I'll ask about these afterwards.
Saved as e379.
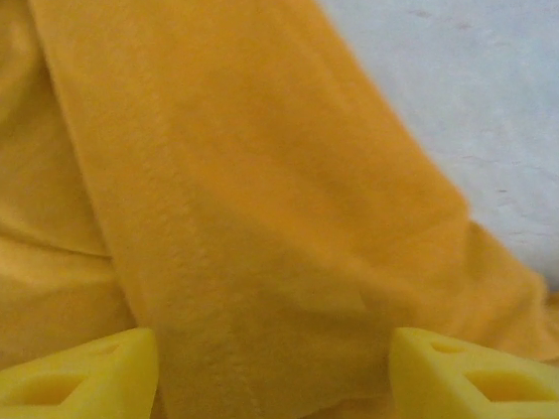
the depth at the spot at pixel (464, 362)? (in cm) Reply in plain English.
The depth is 7.3 cm.
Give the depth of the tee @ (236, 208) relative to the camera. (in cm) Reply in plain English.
Close to 10.0 cm.
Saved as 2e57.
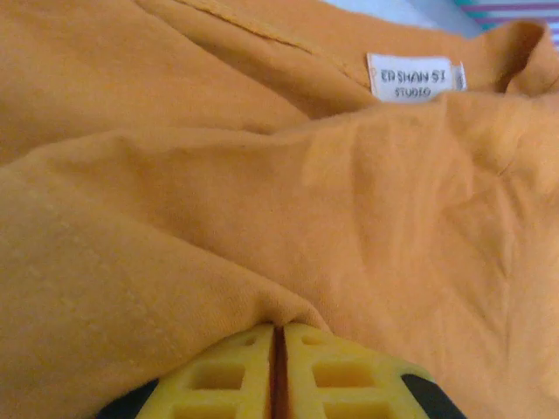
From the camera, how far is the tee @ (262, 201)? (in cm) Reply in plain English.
Close to 10.0 cm.
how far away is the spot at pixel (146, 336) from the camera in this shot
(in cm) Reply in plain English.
6.4 cm or so.
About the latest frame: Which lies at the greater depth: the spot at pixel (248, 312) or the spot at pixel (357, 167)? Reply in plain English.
The more distant is the spot at pixel (357, 167).
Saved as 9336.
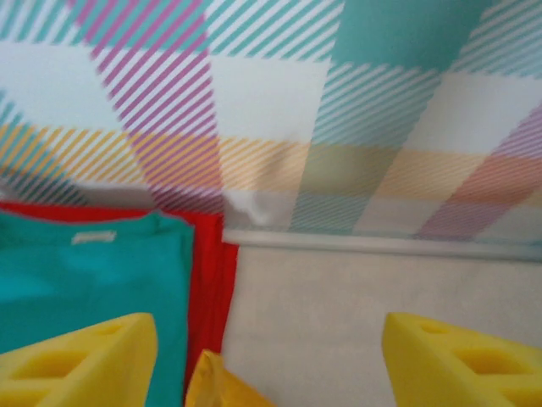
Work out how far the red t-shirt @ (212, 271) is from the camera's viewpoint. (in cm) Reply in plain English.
Looks like 37.5 cm.
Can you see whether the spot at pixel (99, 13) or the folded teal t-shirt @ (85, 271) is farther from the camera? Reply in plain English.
The folded teal t-shirt @ (85, 271) sits farther back.
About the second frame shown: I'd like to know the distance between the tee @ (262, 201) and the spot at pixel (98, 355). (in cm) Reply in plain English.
Around 5.6 cm, point to point.
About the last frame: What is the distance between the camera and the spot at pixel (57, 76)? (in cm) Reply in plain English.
It's roughly 26.3 cm from the lens.
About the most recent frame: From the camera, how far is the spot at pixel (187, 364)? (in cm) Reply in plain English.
Its depth is about 33.4 cm.
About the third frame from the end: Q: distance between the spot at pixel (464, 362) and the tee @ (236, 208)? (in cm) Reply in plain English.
Around 6.0 cm, point to point.
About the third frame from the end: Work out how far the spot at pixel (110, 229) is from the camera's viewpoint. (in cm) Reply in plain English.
9.6 cm from the camera.
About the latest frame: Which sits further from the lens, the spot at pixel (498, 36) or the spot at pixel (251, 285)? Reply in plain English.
I'd go with the spot at pixel (251, 285).
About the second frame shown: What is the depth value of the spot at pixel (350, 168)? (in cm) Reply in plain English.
It's about 12.1 cm away.
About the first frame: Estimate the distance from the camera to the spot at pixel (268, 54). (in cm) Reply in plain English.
The camera is 10.6 cm from the spot at pixel (268, 54).
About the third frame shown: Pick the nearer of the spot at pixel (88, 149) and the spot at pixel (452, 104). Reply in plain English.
The spot at pixel (452, 104) is nearer the lens.
